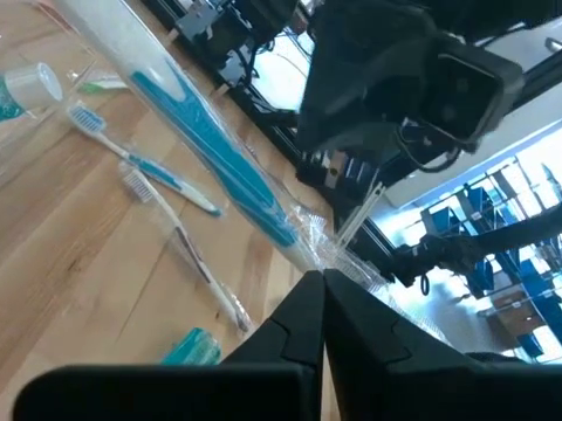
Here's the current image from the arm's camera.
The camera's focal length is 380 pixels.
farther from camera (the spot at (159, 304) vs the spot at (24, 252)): The spot at (159, 304).
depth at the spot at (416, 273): 83.7 cm.
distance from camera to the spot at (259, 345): 6.3 cm.
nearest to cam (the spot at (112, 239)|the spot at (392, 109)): The spot at (392, 109).
